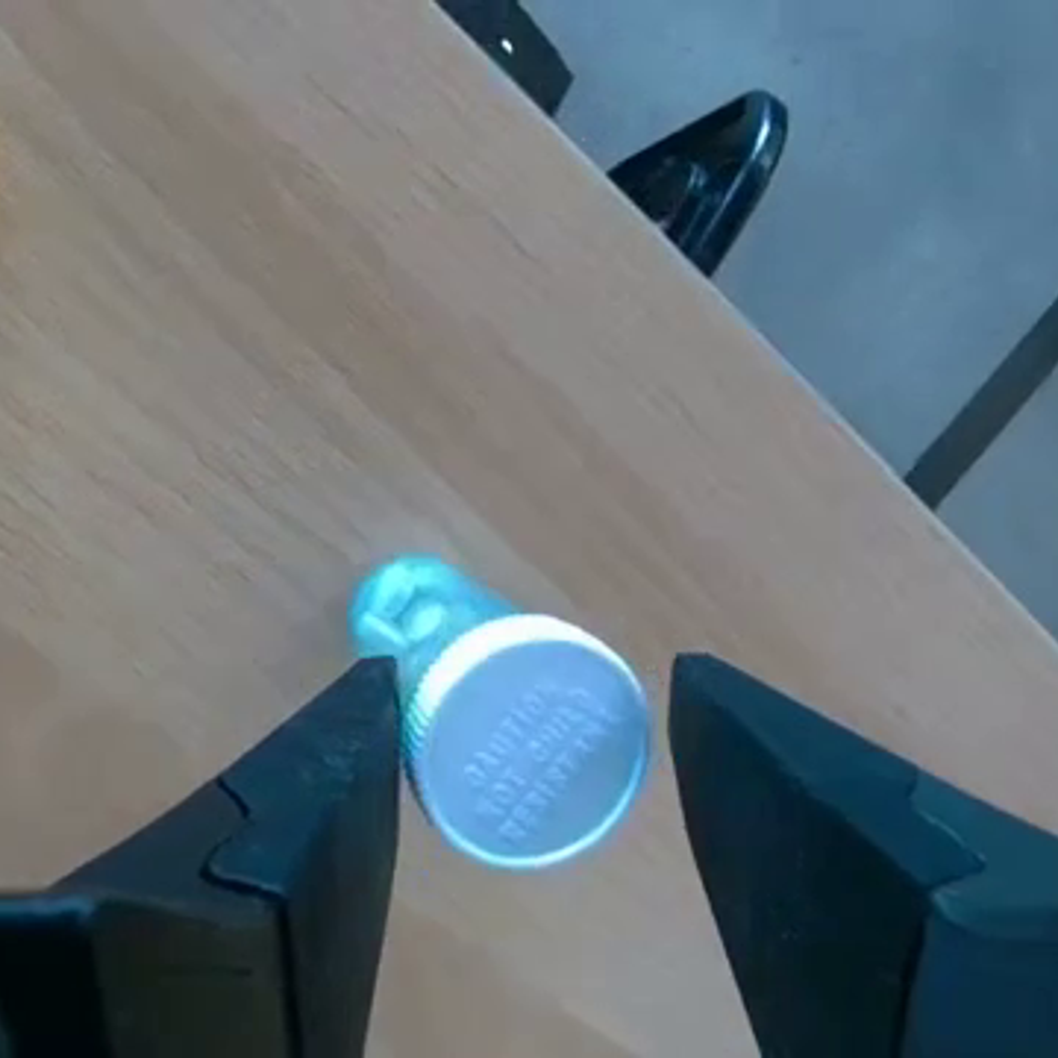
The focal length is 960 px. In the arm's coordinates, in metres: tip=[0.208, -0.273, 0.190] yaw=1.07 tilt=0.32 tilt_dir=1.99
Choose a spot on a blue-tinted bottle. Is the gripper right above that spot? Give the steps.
Blue-tinted bottle: at (524, 745)
Spot straight below the gripper: (553, 693)
Gap right in the picture ≈ -0.007 m
Gap up in the picture ≈ 0.000 m
Picture right, in the arm's axes = (cos(yaw), sin(yaw)) = (cos(1.07), sin(1.07)) = (0.480, 0.877)
Picture up, in the arm's axes = (-sin(yaw), cos(yaw)) = (-0.877, 0.480)
Move = gap right × picture right + gap up × picture up = -0.007 × (0.480, 0.877) + 0.000 × (-0.877, 0.480) = (-0.003, -0.006) m
Target = tip + move = (0.208, -0.273) + (-0.003, -0.006) = (0.205, -0.279) m
Distance to move = √((-0.003)² + (-0.006)²) = 0.007 m
Lined up (within 0.02 m)? 0.007 < 0.02, so yes
